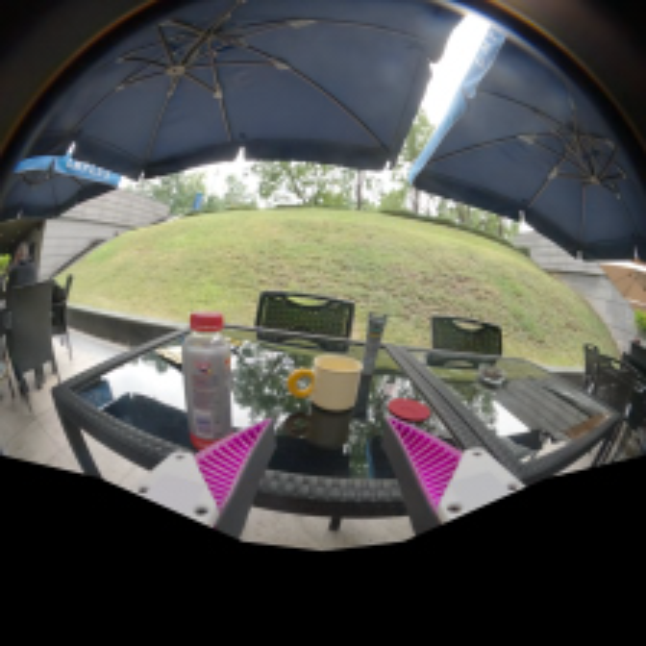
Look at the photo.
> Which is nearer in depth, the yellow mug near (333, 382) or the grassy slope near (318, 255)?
the yellow mug
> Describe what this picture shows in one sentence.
A gripper with pink ribbed fingers reaches toward a glass-topped outdoor table holding a red-capped bottle, a yellow mug and a round red object, with dark umbrellas overhead and a grassy slope behind.
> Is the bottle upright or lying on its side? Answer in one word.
Upright
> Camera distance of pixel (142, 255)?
around 3.9 m
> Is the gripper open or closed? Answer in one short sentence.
The gripper is open.
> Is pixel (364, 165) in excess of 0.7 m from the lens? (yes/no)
yes
